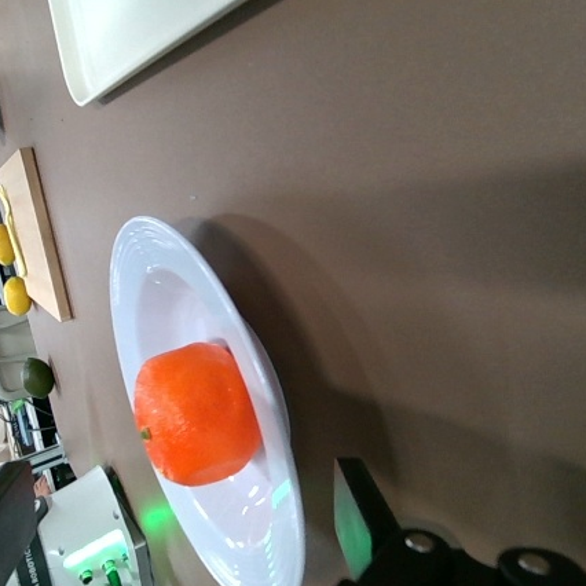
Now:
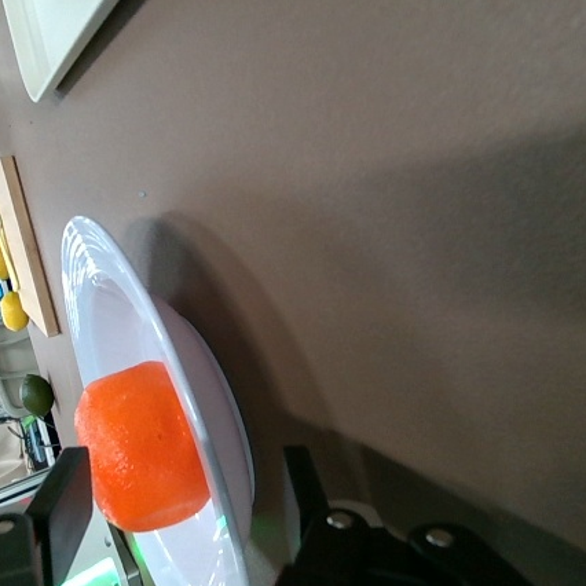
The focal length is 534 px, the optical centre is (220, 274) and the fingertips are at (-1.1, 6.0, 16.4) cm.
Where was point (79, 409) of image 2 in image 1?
[139, 382]
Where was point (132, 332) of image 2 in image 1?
[175, 318]
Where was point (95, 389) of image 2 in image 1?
[156, 365]
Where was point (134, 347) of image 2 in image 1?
[174, 331]
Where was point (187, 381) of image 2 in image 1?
[258, 356]
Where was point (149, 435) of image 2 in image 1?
[206, 403]
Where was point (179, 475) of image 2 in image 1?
[230, 436]
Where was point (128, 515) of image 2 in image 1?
[186, 470]
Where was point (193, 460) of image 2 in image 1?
[242, 424]
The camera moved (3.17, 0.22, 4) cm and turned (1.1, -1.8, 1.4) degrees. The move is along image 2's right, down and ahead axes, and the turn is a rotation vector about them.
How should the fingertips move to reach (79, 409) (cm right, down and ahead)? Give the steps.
In image 1: (139, 382)
Lens distortion: small
With the camera's turn undone = (139, 382) rotated by (-1.1, 1.8, -1.4) degrees = (159, 394)
Parallax in x = 159 - 79 = 80 px
Pixels from centre = 159 - 220 = -61 px
Depth = (focal length * move right - pixels from centre * move ahead) / parallax = (534 * 3.17 - (-61) * 4) / 80 = (1692.78 - (-244)) / 80 = 1936.78 / 80 = 24.2 cm
Right of the camera = (x - centre x) * depth / focal length = (79 - 220) * 24.2 / 534 = -6.4 cm
Down from the camera = (y - centre y) * depth / focal length = (409 - 274) * 24.2 / 534 = 6.1 cm
Offset = (right, down, depth) - fingertips = (-6.4, 6.1, 24.2) - (-1.1, 6.0, 16.4) = (-5.3, 0.1, 7.8) cm
Would closing now pinch that exact spot? no
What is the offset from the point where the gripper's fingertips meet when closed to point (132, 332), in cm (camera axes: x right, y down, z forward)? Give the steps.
In image 1: (175, 318)
Lens distortion: small
With the camera's turn undone = (175, 318) rotated by (-1.1, 1.8, -1.4) degrees = (193, 329)
Parallax in x = 193 - 132 = 61 px
Pixels from centre = 193 - 220 = -27 px
Depth = (focal length * move right - pixels from centre * move ahead) / parallax = (534 * 3.17 - (-27) * 4) / 61 = (1692.78 - (-108)) / 61 = 1800.78 / 61 = 29.5 cm
Right of the camera = (x - centre x) * depth / focal length = (132 - 220) * 29.5 / 534 = -4.9 cm
Down from the camera = (y - centre y) * depth / focal length = (332 - 274) * 29.5 / 534 = 3.2 cm
Offset = (right, down, depth) - fingertips = (-4.9, 3.2, 29.5) - (-1.1, 6.0, 16.4) = (-3.8, -2.8, 13.1) cm
Would closing now pinch that exact spot? no
